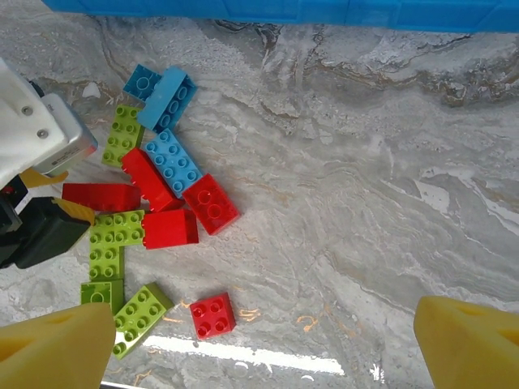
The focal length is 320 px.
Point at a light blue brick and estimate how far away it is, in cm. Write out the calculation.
Position in the image: (165, 150)
Edge pixels: (160, 172), (187, 152)
Size in the image = √((187 - 160)² + (172 - 152)²) = 34 px
True size ≈ 3.2 cm
Depth = focal length × true size / size in the image = 320 × 3.2 / 34 = 30.1 cm
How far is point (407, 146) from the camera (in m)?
0.290
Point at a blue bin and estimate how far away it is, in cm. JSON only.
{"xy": [430, 15], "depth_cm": 26.2}
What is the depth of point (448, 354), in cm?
7.9
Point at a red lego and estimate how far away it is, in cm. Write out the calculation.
Position in the image: (206, 198)
Edge pixels: (195, 183), (226, 226)
Size in the image = √((226 - 195)² + (226 - 183)²) = 53 px
True size ≈ 4.8 cm
Depth = focal length × true size / size in the image = 320 × 4.8 / 53 = 29.0 cm
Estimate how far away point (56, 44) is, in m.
0.356
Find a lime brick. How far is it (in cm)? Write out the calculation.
Position in the image: (148, 305)
Edge pixels: (122, 307), (147, 331)
Size in the image = √((147 - 122)² + (331 - 307)²) = 35 px
True size ≈ 3.1 cm
Depth = focal length × true size / size in the image = 320 × 3.1 / 35 = 28.3 cm
